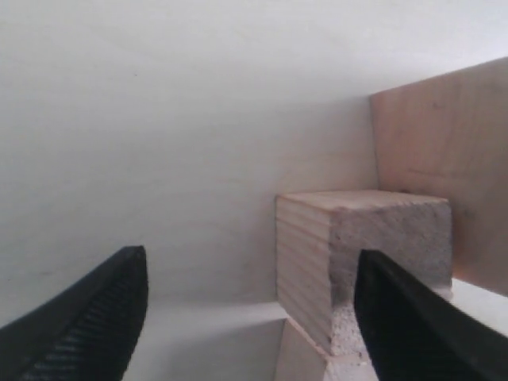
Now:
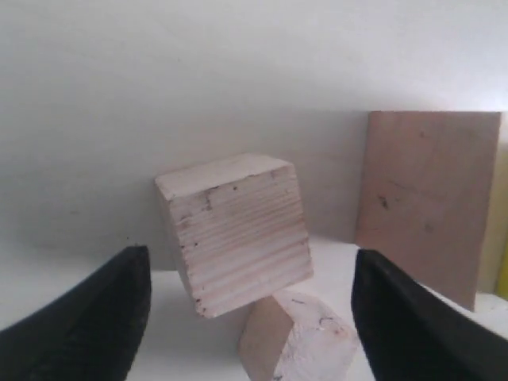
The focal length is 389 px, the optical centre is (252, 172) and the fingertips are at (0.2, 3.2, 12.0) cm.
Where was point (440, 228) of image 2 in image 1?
[482, 212]
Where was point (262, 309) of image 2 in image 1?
[290, 346]
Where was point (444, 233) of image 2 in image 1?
[490, 218]
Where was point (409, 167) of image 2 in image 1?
[428, 147]
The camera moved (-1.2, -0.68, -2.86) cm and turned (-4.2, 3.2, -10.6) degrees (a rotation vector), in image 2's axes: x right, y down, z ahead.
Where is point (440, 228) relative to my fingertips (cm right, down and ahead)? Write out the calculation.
Match in image 1: (482, 212)
Lens distortion: small
Corrected for the turn = (482, 212) rotated by (4.2, -3.2, 10.6) degrees = (444, 221)
Disparity in y = 221 - 228 = -7 px, too small to triangulate
Depth ≈ 17.1 cm
Right of the camera ≈ 8.1 cm
Down from the camera ≈ 2.4 cm
From the fingertips = (right, down, depth) - fingertips = (8.1, 2.4, 17.1) - (0.2, 3.2, 12.0) = (7.9, -0.8, 5.1) cm
Between the fingers? no
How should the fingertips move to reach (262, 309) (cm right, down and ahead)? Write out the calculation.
Match in image 1: (290, 346)
Lens distortion: small
Corrected for the turn = (290, 346) rotated by (4.2, -3.2, 10.6) degrees = (238, 315)
Disparity in x = 238 - 262 = -24 px
Pixels from centre = 238 - 252 = -14 px
Depth = (focal length × move right - pixels from centre × move ahead) / disparity = (389 × (-1.2) - (-14) × (-2.86)) / (-24) = (-466.8 - 40.04) / (-24) = -506.84 / (-24) = 21.1 cm
Right of the camera = (x - centre x) × depth / focal length = (262 - 252) × 21.1 / 389 = 0.5 cm
Down from the camera = (y - centre y) × depth / focal length = (309 - 172) × 21.1 / 389 = 7.4 cm
From the fingertips = (right, down, depth) - fingertips = (0.5, 7.4, 21.1) - (0.2, 3.2, 12.0) = (0.3, 4.2, 9.1) cm
Between the fingers? no
